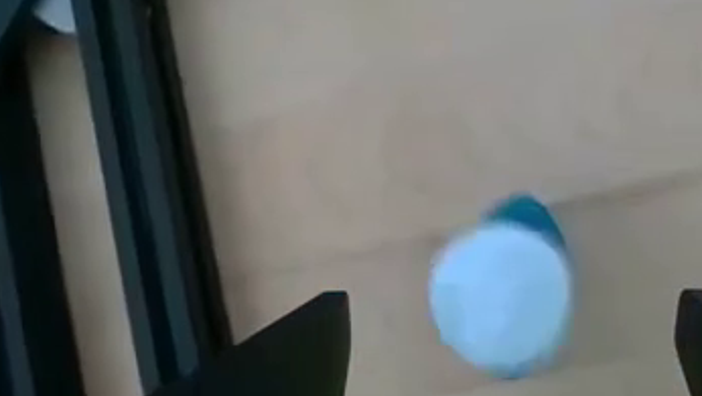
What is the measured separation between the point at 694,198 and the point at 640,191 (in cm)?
1.5

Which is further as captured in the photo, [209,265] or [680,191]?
[209,265]

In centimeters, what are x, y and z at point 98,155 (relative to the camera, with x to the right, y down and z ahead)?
(-7.5, -1.3, 21.2)

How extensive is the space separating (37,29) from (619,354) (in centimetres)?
21.9

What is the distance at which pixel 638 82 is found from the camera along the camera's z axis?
0.178m

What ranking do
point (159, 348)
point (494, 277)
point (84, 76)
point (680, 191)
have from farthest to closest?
point (84, 76) → point (159, 348) → point (680, 191) → point (494, 277)

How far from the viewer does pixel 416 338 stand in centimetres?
19.4

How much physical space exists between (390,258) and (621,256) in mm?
68

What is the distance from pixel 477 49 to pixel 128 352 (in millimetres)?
147

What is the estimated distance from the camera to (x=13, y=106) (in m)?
0.233

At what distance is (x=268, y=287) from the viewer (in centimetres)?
21.0

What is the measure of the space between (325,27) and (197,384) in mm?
154

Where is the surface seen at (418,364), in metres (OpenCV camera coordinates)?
(0.021, 0.049, 0.193)

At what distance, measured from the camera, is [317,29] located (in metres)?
0.211

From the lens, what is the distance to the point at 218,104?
0.722ft

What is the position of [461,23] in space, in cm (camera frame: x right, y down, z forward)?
(3.4, -5.3, 19.6)

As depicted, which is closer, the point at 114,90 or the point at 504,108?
the point at 504,108

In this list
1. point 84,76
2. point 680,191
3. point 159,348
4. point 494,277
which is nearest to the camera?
point 494,277

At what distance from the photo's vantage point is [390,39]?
0.203 metres

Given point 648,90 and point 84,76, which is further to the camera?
point 84,76

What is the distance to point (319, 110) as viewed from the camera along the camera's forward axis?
209mm

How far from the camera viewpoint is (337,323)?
0.097 metres

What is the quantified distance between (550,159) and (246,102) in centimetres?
9.8
